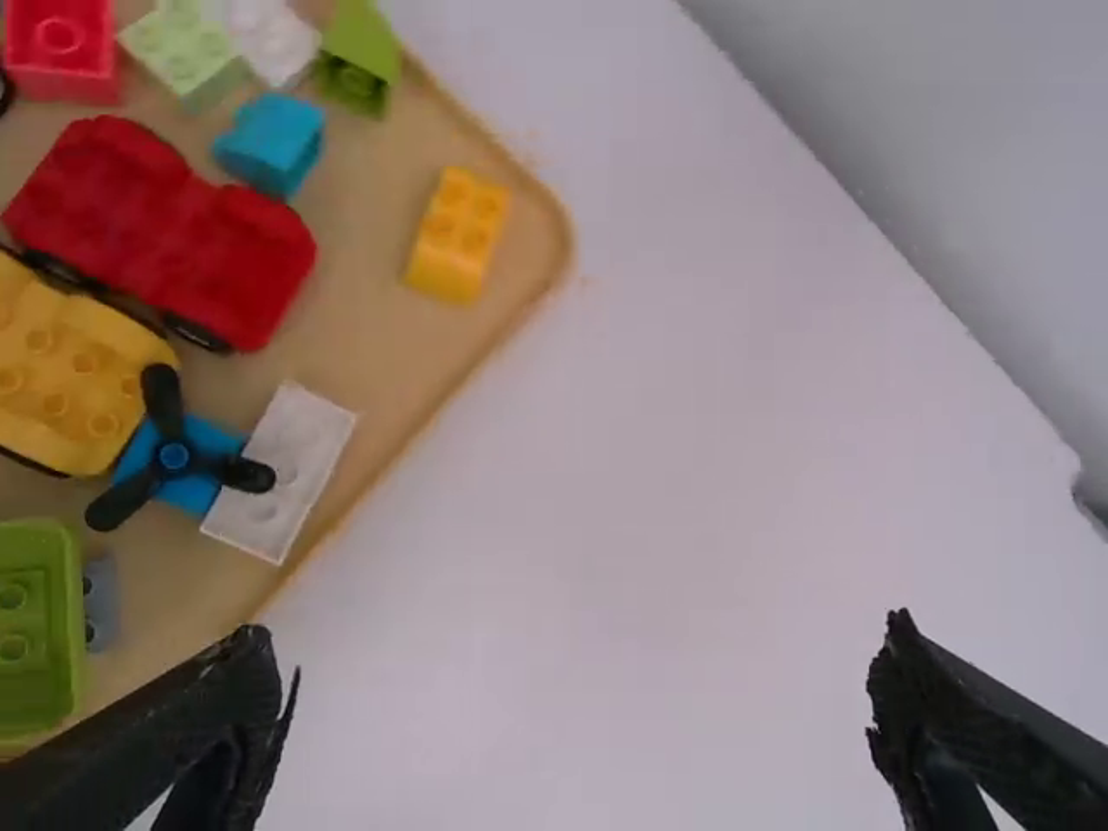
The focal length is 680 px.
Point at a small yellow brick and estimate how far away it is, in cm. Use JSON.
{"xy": [454, 238], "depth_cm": 29.1}
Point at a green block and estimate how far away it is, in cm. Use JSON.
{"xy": [30, 632], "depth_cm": 21.3}
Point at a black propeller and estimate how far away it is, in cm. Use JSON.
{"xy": [173, 456], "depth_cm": 23.6}
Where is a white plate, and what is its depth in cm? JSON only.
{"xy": [291, 466], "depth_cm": 26.1}
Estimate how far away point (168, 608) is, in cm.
25.0
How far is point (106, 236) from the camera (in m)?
0.24
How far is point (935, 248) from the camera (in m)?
0.42
